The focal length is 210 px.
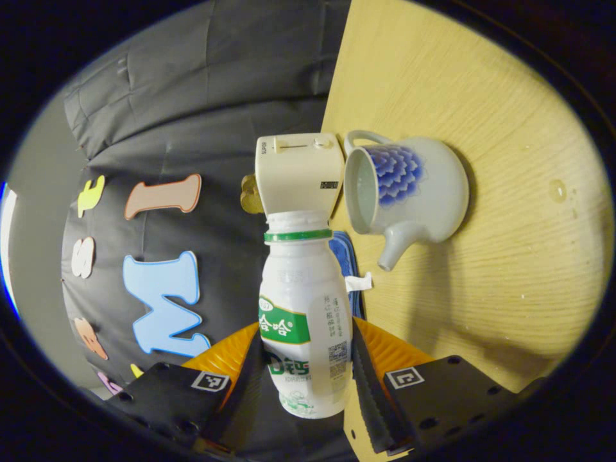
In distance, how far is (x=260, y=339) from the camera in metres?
0.108

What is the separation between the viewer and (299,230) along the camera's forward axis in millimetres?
100

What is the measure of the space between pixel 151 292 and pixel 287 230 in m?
0.591

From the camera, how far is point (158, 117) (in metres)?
0.453

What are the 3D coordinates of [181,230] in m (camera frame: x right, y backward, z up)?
(-0.347, -0.491, 0.003)

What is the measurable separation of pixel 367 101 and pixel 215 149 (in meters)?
0.489

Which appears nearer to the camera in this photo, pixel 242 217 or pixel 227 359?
pixel 227 359

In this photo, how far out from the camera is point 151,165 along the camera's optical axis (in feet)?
1.807

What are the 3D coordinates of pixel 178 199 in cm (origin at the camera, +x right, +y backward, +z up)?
(-38.7, -52.4, 11.1)

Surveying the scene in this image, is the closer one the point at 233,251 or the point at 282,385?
the point at 282,385

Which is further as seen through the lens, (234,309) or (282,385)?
(234,309)

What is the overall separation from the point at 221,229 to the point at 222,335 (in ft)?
1.042

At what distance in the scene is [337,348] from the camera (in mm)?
97

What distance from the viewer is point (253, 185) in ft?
1.343

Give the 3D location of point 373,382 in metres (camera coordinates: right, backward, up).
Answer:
(0.030, -0.064, -0.076)

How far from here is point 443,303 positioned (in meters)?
0.145

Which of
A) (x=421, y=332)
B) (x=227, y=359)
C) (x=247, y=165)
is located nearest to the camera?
(x=227, y=359)

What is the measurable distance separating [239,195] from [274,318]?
49.8cm

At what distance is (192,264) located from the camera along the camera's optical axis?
0.472m

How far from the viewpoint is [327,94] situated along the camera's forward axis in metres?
0.501

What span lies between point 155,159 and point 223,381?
79.8 centimetres

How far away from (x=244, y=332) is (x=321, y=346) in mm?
53

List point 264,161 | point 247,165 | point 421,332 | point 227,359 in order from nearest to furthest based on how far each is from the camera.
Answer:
point 227,359
point 421,332
point 264,161
point 247,165
